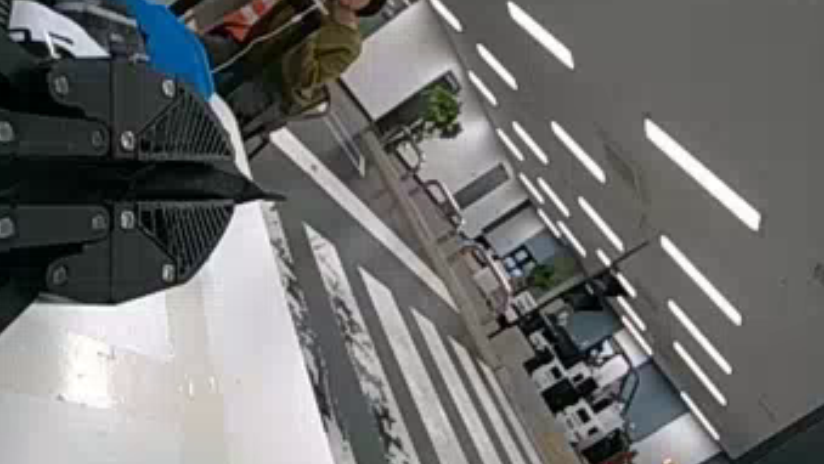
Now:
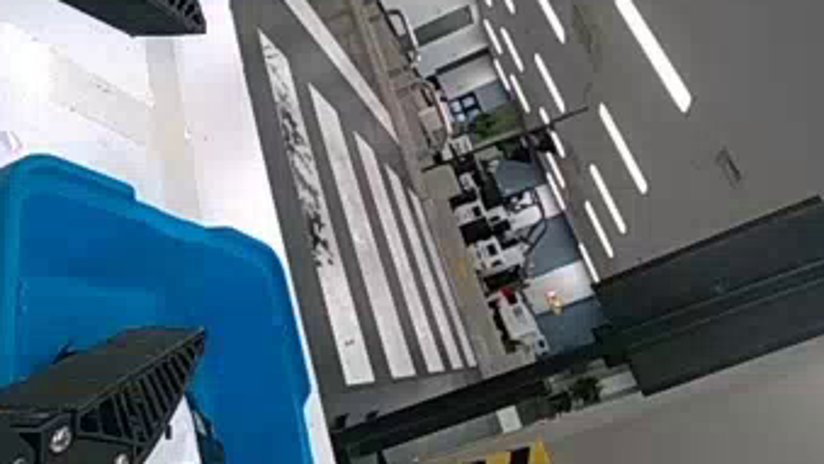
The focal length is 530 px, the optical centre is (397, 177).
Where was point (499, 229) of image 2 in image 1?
[586, 389]
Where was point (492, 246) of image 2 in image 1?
[582, 411]
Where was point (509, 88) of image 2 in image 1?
[559, 235]
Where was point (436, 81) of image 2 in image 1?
[484, 240]
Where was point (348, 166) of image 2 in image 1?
[411, 346]
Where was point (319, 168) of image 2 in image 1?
[380, 355]
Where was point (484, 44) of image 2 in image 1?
[525, 197]
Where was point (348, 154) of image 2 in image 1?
[409, 333]
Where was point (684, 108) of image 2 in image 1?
[754, 226]
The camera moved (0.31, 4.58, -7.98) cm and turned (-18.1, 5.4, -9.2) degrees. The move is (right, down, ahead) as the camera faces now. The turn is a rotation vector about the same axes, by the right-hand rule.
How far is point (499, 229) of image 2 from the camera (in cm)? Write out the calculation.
Match in image 1: (586, 389)
Lens distortion: small
Without the rotation = (586, 389) rotated by (18.1, -5.4, 9.2) degrees = (500, 229)
Disparity in x = 500 - 499 = 1 px, too small to triangulate
Estimated depth: about 932.6 cm
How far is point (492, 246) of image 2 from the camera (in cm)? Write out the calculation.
Match in image 1: (582, 411)
Lens distortion: small
Without the rotation = (582, 411) rotated by (18.1, -5.4, 9.2) degrees = (492, 247)
Disparity in y = 247 - 246 = 1 px, too small to triangulate
Estimated depth: about 934.6 cm
